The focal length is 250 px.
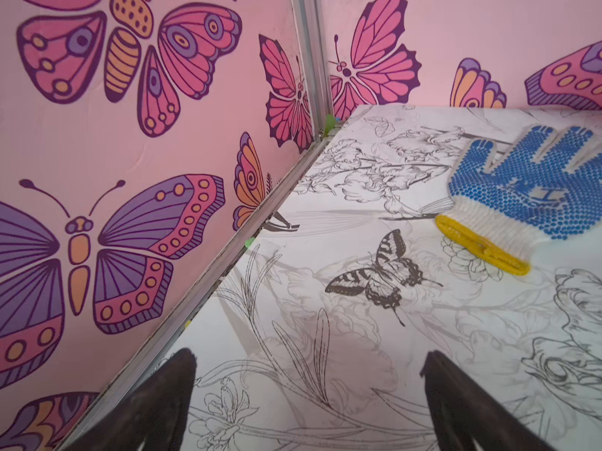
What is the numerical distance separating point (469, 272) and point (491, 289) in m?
0.018

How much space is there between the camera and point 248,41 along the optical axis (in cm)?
31.8

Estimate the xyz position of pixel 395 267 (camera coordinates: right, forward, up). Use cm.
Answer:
(8.2, 21.8, -3.4)

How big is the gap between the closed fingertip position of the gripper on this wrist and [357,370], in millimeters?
95

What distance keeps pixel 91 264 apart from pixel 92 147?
0.092m

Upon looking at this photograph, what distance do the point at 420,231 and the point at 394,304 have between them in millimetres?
79

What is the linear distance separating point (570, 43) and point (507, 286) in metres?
0.303

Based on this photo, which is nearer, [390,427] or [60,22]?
[390,427]

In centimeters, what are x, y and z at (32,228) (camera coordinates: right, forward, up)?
(-19.1, 18.7, -0.2)

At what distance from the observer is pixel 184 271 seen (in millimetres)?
307

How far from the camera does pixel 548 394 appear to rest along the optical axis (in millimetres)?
141

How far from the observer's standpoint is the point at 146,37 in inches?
8.74

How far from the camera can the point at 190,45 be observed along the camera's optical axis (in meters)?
0.256

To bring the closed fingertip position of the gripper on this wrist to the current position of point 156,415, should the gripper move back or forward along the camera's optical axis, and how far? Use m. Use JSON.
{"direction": "back", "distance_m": 0.021}

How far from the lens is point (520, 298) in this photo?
178 mm

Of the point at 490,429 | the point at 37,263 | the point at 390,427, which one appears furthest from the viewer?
the point at 37,263

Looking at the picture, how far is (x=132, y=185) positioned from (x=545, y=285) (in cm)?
34.8

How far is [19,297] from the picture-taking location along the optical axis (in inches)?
7.42

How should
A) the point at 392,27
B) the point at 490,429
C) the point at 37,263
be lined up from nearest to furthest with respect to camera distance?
the point at 490,429, the point at 37,263, the point at 392,27

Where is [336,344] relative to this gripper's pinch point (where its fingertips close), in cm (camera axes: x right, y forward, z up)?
(2.3, 9.2, -3.3)

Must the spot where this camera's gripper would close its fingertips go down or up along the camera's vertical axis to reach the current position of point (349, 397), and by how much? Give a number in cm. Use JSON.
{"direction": "down", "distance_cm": 5.5}

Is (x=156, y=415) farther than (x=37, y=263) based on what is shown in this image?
No

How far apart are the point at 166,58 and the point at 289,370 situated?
0.909 feet

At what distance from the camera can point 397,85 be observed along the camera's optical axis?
40.1cm

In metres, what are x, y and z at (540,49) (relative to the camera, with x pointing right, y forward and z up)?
(0.293, 0.294, 0.201)

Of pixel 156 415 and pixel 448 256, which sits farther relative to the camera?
pixel 448 256

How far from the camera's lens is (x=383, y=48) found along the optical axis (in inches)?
14.95
